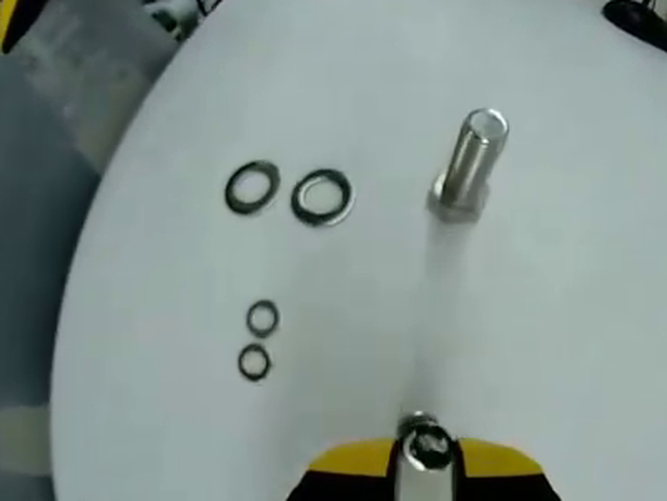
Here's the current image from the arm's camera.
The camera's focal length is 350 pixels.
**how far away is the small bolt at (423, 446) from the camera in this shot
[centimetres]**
10.7 centimetres

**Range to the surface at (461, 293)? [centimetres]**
16.4 centimetres

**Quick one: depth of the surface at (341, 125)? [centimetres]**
21.0 centimetres

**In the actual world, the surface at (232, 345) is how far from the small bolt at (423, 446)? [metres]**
0.108 metres

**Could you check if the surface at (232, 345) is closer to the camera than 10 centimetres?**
No

